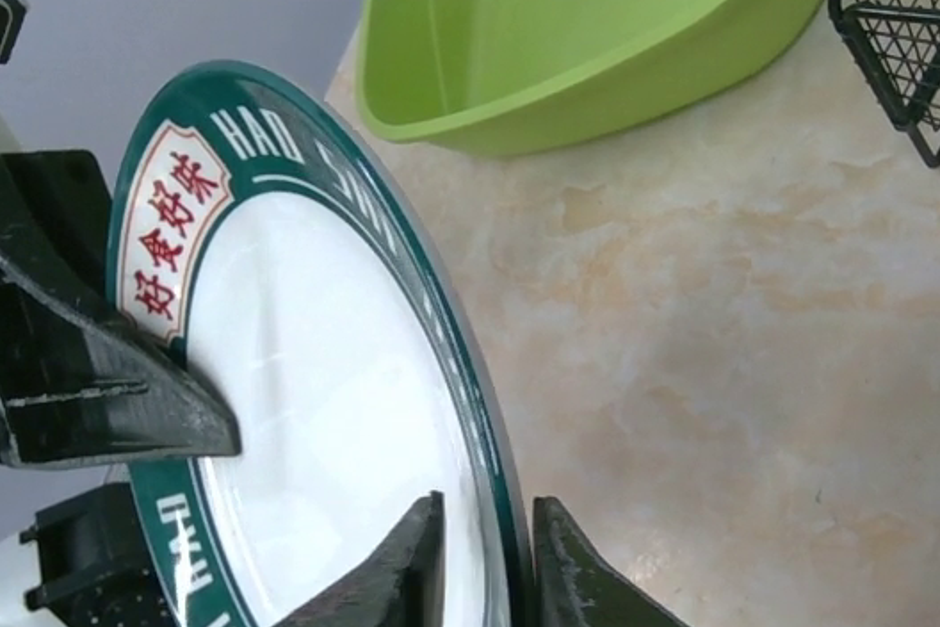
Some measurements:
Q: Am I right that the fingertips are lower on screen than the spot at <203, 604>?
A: no
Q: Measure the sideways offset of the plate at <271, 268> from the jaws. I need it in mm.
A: left by 58
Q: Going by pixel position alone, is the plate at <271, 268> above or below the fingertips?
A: above
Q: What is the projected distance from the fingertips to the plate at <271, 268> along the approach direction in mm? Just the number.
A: 76
